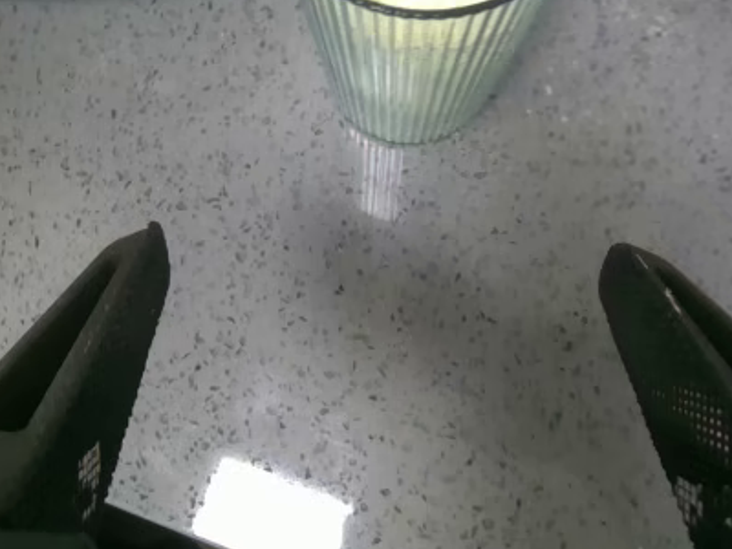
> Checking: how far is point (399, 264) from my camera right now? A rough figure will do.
~246 millimeters
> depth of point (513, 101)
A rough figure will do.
~255 millimeters
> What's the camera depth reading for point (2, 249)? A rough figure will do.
~250 millimeters
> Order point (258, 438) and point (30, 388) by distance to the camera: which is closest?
point (30, 388)
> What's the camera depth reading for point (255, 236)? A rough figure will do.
~249 millimeters
